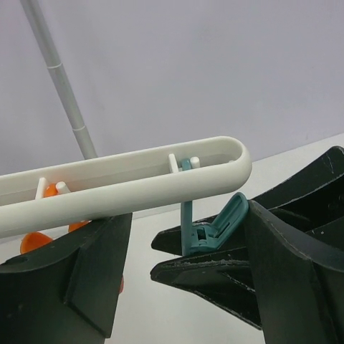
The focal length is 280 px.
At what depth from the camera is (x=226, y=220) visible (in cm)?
15.0

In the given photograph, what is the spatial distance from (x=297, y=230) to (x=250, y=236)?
0.117 ft

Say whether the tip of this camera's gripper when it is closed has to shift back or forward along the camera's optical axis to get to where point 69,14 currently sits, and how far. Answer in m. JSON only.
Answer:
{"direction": "forward", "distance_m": 0.277}

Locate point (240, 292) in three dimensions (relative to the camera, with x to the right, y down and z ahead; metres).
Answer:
(0.039, 0.068, 0.156)

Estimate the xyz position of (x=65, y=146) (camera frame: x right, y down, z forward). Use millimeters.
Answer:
(-205, -49, 547)

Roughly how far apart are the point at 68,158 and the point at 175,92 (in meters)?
0.249

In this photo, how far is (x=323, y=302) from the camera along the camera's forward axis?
60 mm

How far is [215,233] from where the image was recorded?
154mm

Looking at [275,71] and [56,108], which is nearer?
[56,108]

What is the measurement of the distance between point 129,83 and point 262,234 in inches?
18.28

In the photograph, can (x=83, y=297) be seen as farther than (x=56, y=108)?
No

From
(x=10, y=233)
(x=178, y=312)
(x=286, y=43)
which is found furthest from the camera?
(x=286, y=43)

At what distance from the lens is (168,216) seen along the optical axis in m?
0.635

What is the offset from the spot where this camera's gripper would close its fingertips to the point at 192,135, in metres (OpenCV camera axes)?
(0.039, -0.103, 0.485)

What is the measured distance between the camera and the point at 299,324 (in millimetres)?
74

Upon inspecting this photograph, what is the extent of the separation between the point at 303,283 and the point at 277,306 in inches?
1.02

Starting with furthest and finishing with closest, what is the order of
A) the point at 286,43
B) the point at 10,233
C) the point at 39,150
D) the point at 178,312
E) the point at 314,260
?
the point at 286,43, the point at 39,150, the point at 178,312, the point at 10,233, the point at 314,260

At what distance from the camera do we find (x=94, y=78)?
49.3 centimetres

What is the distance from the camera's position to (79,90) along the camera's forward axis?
0.496m

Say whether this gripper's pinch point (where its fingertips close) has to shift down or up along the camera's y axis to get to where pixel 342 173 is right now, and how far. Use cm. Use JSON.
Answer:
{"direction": "up", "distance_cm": 1.9}

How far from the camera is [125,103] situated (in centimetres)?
53.8

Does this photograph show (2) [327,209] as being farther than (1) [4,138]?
No

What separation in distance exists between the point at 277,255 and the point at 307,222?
0.075 m

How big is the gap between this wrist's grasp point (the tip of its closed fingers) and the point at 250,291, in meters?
0.059

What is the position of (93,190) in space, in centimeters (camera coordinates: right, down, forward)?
(-3.3, 0.8, 11.7)

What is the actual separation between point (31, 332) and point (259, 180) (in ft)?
2.209

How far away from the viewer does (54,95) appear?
1.588 ft
